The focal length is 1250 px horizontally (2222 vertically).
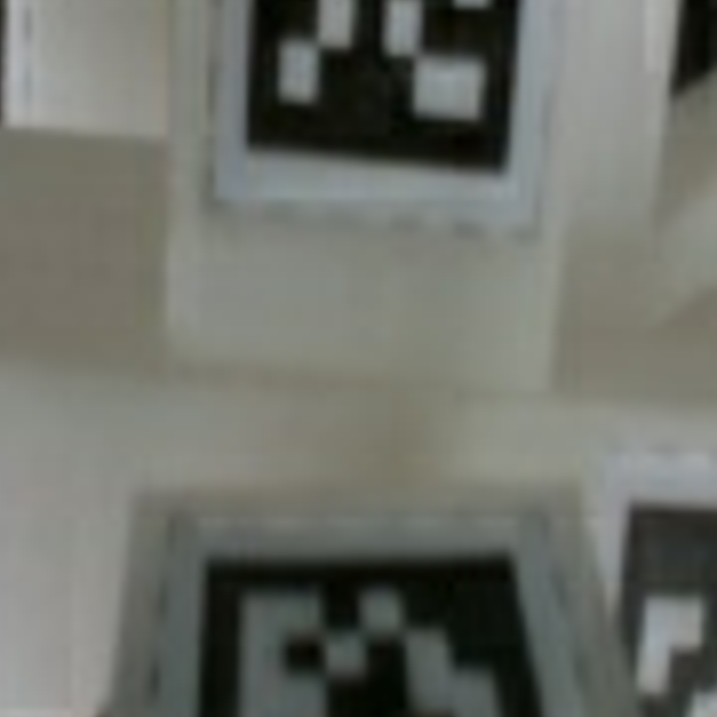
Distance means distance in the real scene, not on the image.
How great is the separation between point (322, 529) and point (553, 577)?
0.014 m

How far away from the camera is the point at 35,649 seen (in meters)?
0.101

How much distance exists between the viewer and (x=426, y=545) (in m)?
0.079

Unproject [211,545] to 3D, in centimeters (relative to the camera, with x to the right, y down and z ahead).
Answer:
(-0.9, 0.6, 7.8)

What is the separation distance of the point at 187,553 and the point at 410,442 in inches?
1.07

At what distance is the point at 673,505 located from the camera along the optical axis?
10.6 centimetres

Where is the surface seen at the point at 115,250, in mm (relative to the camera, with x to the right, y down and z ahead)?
(-21, -5, 106)

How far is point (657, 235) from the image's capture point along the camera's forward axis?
108 millimetres

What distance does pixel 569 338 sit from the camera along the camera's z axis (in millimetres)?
107

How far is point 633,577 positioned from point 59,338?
48mm

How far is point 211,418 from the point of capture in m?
0.098

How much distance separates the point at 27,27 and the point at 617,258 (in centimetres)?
8.8

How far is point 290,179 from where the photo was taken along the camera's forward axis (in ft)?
0.312

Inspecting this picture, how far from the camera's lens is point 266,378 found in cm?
9.9

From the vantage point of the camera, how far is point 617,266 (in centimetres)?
10.8

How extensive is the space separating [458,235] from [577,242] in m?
0.014

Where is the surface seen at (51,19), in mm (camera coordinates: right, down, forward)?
(-40, -25, 162)
